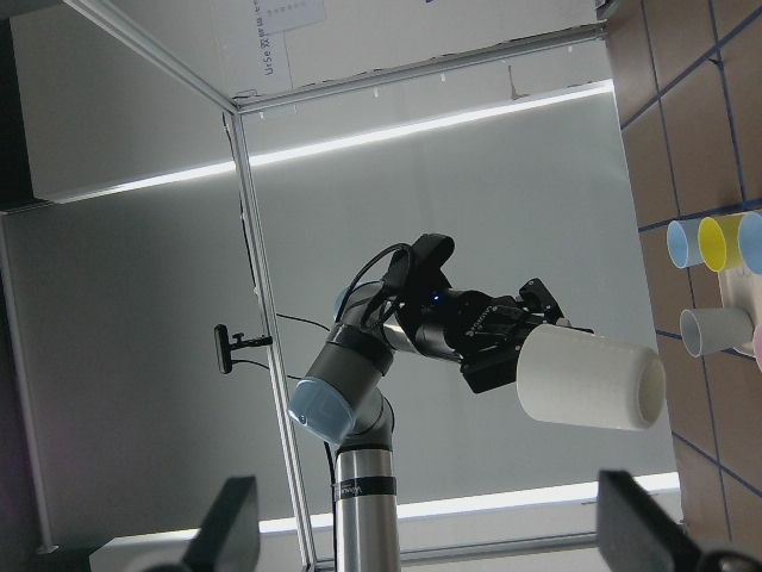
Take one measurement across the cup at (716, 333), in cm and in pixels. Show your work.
Actual size ≈ 6.5 cm
Edges: (716, 309), (717, 351)
Apparent size = √((717 - 716)² + (351 - 309)²) = 42 px
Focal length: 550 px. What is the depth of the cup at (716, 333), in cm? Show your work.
Distance from the camera = focal length · actual size / apparent size = 550 · 6.5 / 42 = 85.1 cm
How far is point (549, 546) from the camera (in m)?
1.366
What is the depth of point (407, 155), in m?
2.539
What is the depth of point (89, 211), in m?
2.767
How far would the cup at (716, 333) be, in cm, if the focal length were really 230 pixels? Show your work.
Distance from the camera = focal length · actual size / apparent size = 230 · 6.5 / 42 = 35.6 cm
